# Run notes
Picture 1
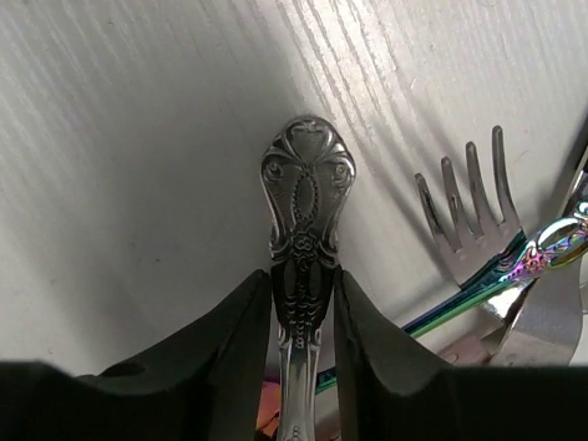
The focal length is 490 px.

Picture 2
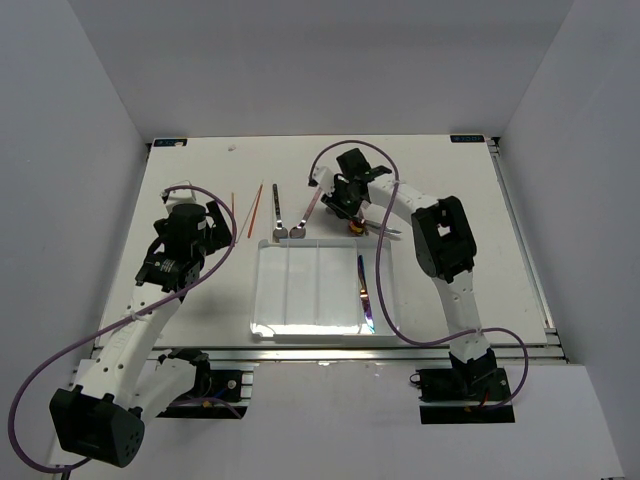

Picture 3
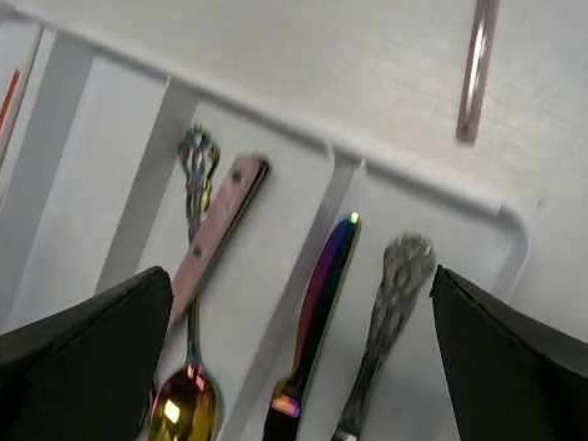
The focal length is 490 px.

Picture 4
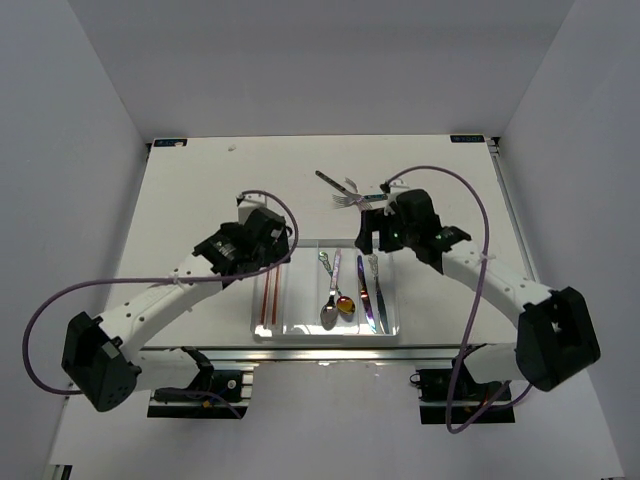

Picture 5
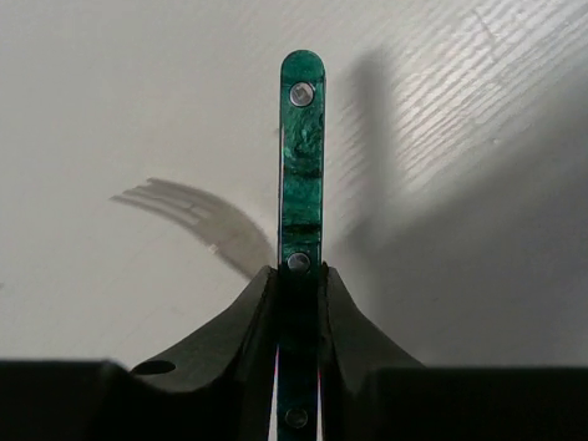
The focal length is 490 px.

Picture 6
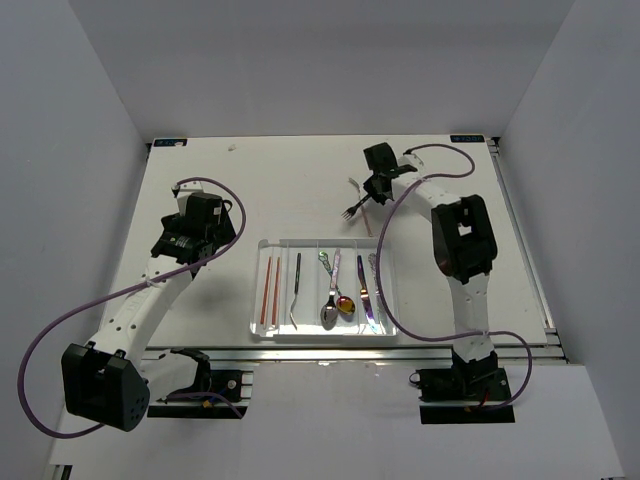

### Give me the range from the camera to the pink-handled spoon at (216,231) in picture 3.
258 millimetres

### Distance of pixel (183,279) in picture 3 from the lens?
268 millimetres

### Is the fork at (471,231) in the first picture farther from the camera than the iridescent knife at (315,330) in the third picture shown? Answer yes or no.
No

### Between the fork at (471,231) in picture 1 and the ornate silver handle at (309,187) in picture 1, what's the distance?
53 millimetres

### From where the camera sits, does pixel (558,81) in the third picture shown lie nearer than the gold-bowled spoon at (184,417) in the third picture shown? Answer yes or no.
Yes

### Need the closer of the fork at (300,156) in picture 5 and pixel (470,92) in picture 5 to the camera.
The fork at (300,156) in picture 5

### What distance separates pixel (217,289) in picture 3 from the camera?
286 millimetres

